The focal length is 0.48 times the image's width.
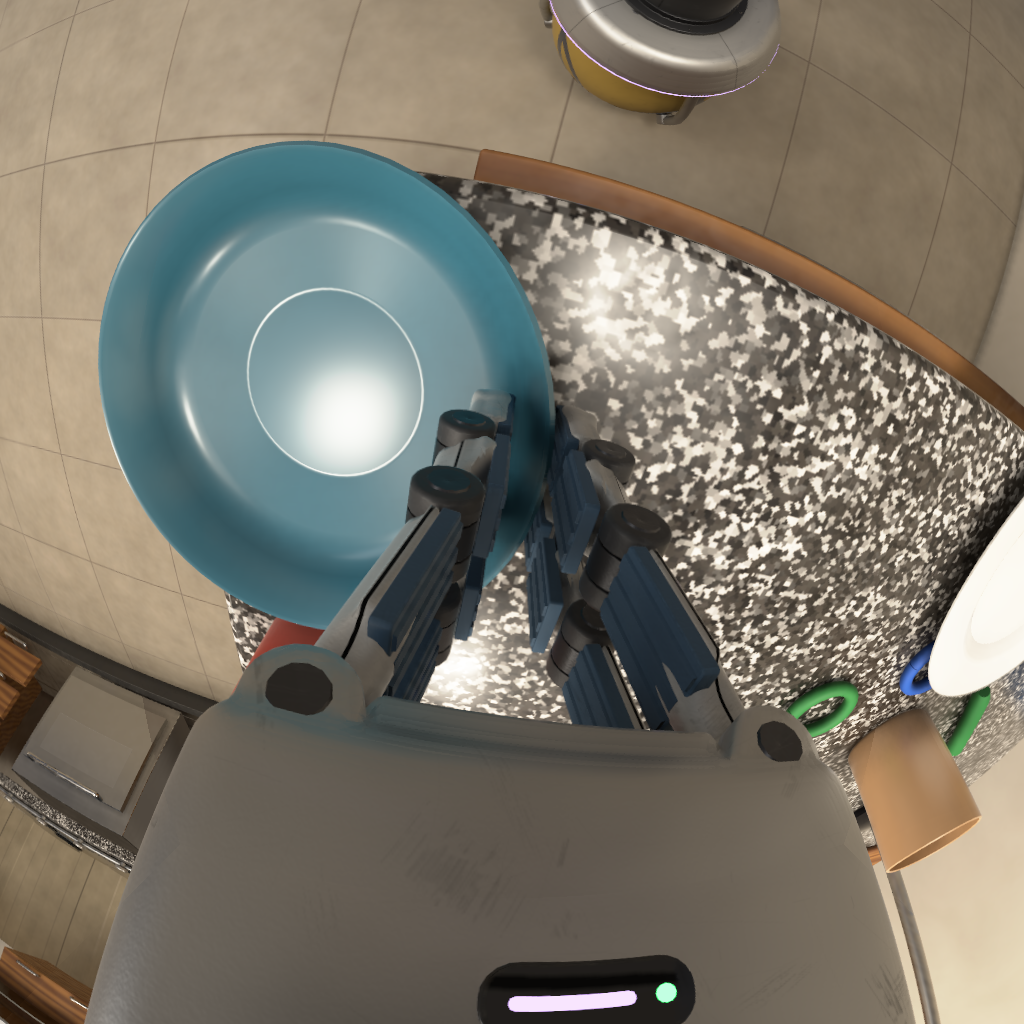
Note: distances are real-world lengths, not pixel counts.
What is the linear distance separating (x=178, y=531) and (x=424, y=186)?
0.563 ft

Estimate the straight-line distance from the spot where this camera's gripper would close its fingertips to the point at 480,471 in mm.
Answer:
39

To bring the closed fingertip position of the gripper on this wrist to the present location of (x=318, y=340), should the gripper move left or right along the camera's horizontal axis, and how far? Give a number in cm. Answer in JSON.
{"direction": "left", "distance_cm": 7.7}

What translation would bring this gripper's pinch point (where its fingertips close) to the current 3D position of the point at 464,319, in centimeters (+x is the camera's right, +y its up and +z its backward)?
(-1.8, 5.9, -0.9)

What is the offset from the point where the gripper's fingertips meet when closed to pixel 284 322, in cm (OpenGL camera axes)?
(-9.2, 6.9, -2.1)

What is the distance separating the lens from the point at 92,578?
153.1 centimetres

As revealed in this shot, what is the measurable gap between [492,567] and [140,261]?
0.170 m

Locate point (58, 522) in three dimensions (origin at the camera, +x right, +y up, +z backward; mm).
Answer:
(-1828, -42, -1383)

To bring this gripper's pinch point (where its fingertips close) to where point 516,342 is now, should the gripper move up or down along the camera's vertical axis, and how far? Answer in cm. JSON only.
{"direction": "up", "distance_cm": 4.5}

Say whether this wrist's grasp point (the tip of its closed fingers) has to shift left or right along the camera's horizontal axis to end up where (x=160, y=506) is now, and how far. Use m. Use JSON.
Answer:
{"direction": "left", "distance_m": 0.155}

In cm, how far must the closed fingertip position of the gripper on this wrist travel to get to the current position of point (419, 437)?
6.1

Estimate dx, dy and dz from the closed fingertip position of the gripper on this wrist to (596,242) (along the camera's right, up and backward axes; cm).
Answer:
(2.9, 9.3, -1.1)

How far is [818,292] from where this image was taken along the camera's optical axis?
0.256 meters

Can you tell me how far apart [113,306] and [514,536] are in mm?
173

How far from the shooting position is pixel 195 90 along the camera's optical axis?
68.8cm

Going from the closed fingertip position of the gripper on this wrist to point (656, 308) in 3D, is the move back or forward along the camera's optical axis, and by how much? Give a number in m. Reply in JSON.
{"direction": "forward", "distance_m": 0.024}

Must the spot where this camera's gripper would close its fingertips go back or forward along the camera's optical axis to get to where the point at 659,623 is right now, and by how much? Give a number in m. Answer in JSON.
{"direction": "back", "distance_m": 0.070}

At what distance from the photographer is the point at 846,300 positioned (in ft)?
0.841

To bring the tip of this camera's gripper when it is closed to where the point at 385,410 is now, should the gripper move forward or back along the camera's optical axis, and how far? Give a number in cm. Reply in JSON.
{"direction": "forward", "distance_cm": 3.7}

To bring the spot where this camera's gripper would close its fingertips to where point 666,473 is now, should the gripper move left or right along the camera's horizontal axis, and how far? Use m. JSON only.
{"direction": "right", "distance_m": 0.066}
